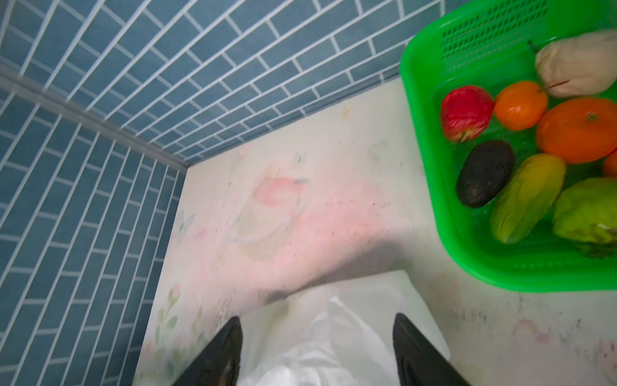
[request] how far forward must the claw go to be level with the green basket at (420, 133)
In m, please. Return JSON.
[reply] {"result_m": 0.243}
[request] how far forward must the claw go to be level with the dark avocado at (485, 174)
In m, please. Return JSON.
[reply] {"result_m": 0.201}
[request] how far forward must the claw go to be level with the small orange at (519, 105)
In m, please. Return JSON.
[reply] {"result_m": 0.246}
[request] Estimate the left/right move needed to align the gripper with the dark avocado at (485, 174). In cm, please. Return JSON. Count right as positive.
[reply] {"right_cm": 22.6}
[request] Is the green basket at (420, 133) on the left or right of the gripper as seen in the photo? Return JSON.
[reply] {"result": "right"}
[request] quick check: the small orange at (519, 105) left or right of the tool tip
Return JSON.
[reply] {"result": "right"}
